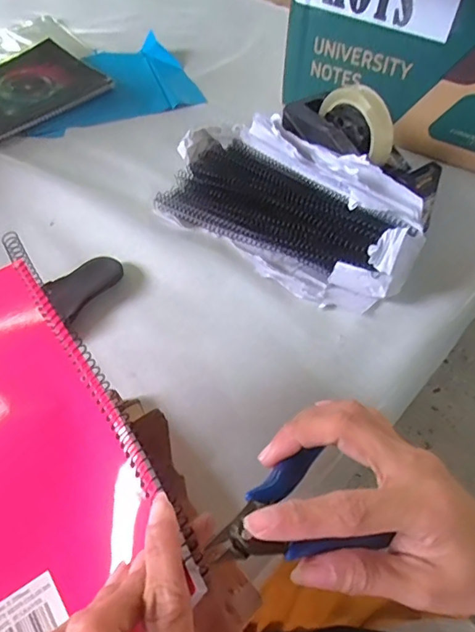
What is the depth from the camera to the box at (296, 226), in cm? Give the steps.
Opposite edges: (178, 146), (414, 264)
True span across the line of sight ≈ 29.3 cm
Apparent span = √((414 − 178)² + (264 − 146)²) = 264 px
Focal length ≈ 490 px
Depth = focal length × true span ÷ apparent span = 490 × 29.3 ÷ 264 = 54.4 cm
